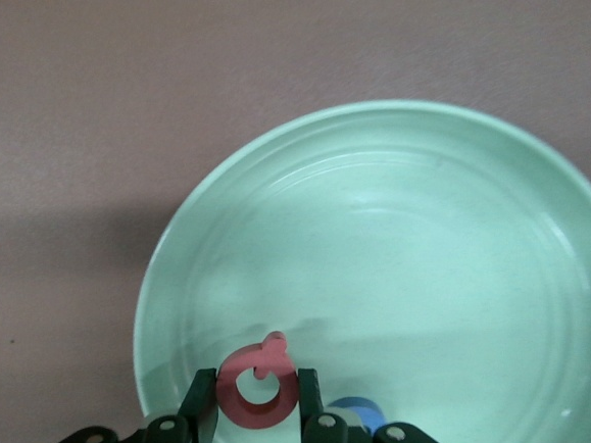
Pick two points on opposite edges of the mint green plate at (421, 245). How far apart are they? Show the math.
Physical size ≈ 12.6 cm
Opposite edges: (368, 397), (431, 103)
Size in the image = √((431 - 368)² + (397 - 103)²) = 301 px
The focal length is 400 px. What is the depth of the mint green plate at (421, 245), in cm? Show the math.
Depth = focal length × physical size / size in the image = 400 × 12.6 / 301 = 16.7 cm
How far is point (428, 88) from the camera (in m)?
0.162
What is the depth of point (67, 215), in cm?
17.5
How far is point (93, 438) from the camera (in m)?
0.107
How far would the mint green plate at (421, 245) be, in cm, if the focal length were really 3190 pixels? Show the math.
Depth = focal length × physical size / size in the image = 3190 × 12.6 / 301 = 133.5 cm
